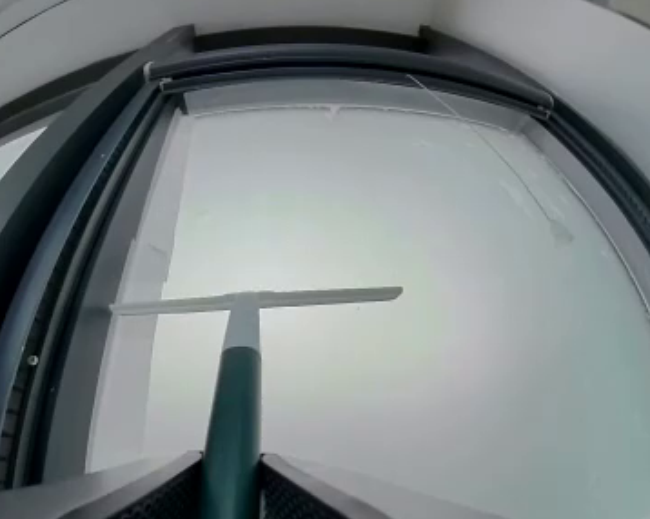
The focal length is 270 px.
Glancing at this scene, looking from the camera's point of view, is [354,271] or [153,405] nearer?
[153,405]

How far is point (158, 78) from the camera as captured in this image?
15.51 inches

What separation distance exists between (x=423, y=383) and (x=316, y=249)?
15.5 cm

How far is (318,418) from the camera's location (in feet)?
0.575

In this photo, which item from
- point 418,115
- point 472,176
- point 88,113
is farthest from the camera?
point 418,115

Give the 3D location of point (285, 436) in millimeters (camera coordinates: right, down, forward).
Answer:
(-21, 119, 163)

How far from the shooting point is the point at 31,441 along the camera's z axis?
75 millimetres

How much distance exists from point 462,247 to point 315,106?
0.369 metres

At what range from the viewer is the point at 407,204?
1.154 feet

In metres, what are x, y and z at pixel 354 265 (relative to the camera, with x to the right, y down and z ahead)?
(0.029, 0.006, 0.273)

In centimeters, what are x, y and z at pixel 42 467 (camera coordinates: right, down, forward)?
(-15.6, 11.4, 7.2)

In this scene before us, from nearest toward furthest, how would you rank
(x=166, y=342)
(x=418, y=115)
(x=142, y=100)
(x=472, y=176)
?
(x=166, y=342) → (x=142, y=100) → (x=472, y=176) → (x=418, y=115)

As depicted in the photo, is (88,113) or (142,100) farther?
(142,100)

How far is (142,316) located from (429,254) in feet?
0.944

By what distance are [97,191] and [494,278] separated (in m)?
0.402

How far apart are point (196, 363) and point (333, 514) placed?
0.551 ft

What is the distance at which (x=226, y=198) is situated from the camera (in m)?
0.317

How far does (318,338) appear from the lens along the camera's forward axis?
0.712ft

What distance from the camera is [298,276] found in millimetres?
255

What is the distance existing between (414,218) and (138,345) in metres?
0.318

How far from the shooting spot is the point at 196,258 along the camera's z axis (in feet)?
0.829

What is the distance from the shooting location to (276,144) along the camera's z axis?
413 mm

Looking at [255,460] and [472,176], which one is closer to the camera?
[255,460]
